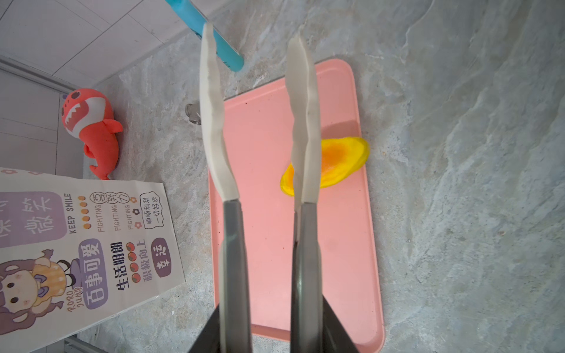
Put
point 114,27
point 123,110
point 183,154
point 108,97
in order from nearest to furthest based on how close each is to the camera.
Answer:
1. point 183,154
2. point 114,27
3. point 123,110
4. point 108,97

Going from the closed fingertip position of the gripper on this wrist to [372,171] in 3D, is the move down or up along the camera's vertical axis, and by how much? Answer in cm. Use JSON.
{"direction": "up", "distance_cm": 7.4}

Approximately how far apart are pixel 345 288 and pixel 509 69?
0.299m

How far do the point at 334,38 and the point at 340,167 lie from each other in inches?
7.85

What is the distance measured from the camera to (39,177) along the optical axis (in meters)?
0.285

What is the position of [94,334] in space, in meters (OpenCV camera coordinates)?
(-0.492, 0.371, 0.548)

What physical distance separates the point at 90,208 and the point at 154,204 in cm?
10.6

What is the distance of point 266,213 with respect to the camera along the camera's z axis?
1.082 feet

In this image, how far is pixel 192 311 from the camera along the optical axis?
0.396m

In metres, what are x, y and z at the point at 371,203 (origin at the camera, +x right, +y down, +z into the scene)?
(0.133, 0.016, 0.266)

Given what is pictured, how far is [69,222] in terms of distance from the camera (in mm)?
288

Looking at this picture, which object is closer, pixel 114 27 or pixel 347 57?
pixel 347 57

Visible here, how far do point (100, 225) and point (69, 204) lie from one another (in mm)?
49

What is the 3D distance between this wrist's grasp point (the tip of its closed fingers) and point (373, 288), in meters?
0.219

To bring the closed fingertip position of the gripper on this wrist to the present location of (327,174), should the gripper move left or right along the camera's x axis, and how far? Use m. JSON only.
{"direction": "right", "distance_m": 0.071}

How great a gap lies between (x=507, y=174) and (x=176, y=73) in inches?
22.87

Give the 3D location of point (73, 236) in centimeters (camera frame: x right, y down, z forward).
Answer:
(-28.6, 6.0, 28.6)

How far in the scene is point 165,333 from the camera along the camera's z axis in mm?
424

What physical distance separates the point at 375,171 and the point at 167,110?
456 mm

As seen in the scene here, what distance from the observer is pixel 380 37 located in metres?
0.274

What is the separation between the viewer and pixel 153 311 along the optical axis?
1.458 feet

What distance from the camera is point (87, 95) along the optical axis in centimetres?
48.7

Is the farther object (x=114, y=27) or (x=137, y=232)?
(x=114, y=27)

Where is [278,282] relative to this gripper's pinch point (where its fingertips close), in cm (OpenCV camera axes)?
(1.2, 8.4, 21.9)

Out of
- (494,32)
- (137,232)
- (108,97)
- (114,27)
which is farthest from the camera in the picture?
(108,97)

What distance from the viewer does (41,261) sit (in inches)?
9.88
